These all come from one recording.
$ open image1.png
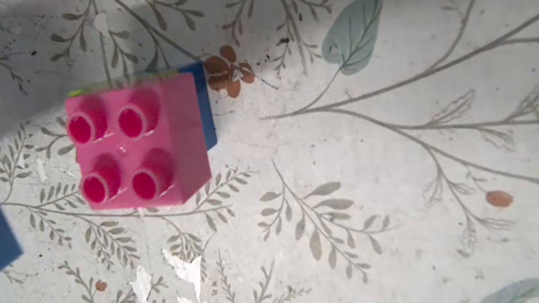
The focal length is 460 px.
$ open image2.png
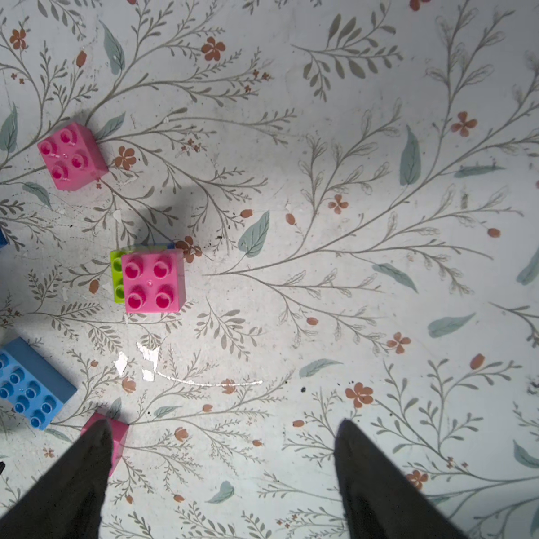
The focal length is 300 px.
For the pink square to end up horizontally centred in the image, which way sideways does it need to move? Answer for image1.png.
Right.
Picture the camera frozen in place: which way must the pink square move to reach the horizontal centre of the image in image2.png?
Right.
